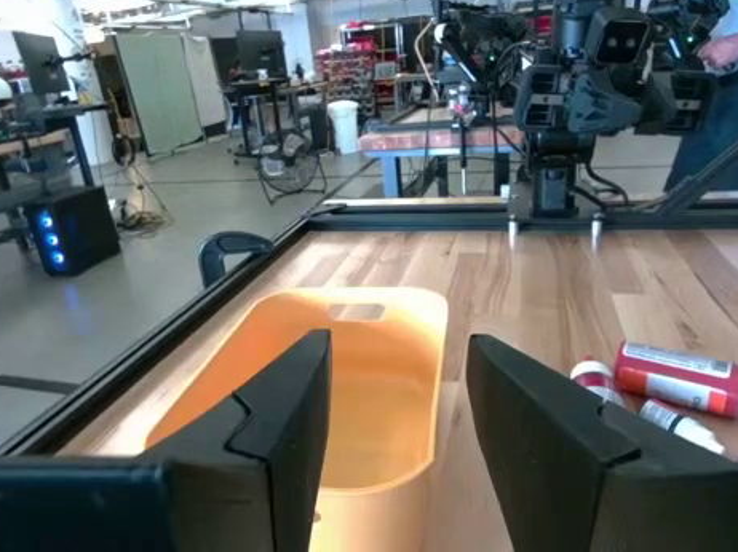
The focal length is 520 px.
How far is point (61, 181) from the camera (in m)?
3.456
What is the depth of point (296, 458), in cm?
6.8
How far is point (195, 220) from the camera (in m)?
3.883
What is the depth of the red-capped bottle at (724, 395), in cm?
34.3
